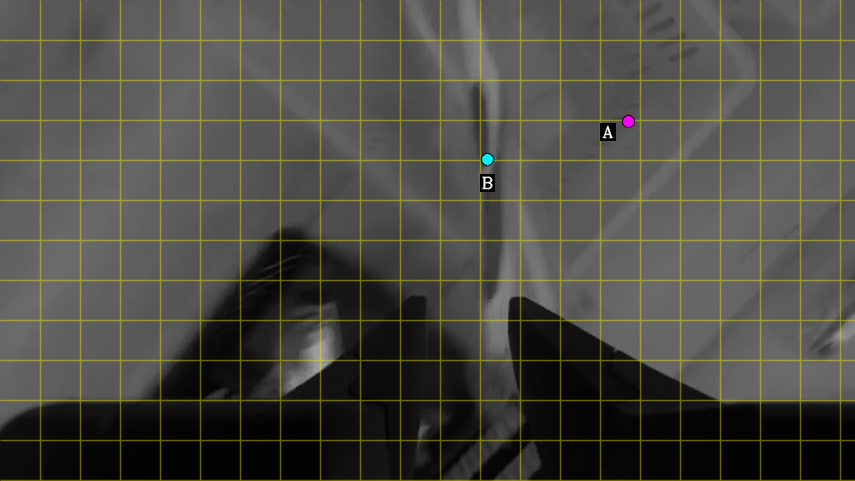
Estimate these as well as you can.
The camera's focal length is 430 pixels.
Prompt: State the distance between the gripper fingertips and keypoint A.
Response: 11.6 centimetres

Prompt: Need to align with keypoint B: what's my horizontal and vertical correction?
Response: right by 0.9 centimetres; up by 3.3 centimetres

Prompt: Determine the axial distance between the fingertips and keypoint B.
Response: 4.7 centimetres

